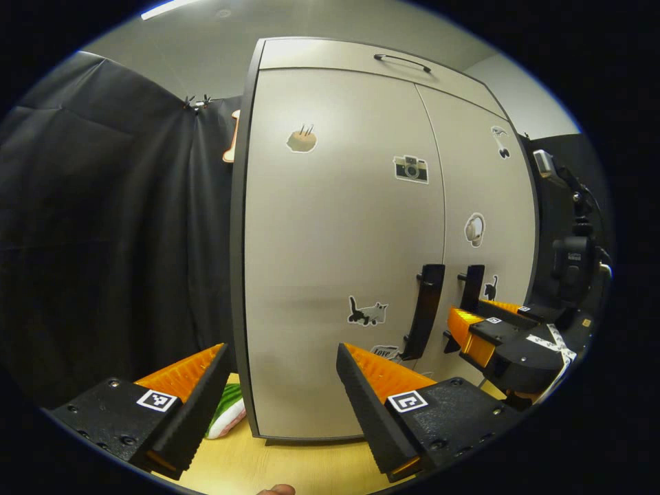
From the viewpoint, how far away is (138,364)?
0.410 m

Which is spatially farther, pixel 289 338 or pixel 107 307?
pixel 107 307

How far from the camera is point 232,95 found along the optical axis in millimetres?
777

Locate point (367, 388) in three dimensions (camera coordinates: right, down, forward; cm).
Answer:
(2.2, 7.6, 8.5)

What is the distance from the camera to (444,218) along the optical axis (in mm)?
261

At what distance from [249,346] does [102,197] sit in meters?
0.567

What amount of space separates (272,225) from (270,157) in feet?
0.308

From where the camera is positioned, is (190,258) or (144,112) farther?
(190,258)

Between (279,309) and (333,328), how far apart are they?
73 millimetres

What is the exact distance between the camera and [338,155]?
0.796 feet

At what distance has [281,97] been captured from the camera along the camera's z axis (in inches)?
9.02

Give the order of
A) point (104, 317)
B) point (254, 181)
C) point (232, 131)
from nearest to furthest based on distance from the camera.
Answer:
point (254, 181) → point (104, 317) → point (232, 131)

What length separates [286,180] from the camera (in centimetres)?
23.7

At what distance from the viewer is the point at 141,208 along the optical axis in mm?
498

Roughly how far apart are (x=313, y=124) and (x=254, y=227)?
0.167 m

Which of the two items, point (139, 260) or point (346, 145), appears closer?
point (346, 145)

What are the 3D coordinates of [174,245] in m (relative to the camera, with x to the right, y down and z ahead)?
(-0.595, -0.010, 0.698)

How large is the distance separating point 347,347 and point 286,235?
15.3 centimetres

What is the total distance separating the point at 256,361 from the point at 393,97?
0.474 metres

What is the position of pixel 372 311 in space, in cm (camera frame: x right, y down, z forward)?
(5.6, 8.8, 26.0)

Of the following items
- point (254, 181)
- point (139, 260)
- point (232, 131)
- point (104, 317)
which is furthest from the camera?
point (232, 131)

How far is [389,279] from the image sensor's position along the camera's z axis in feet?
0.847

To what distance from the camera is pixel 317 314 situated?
25.3 centimetres
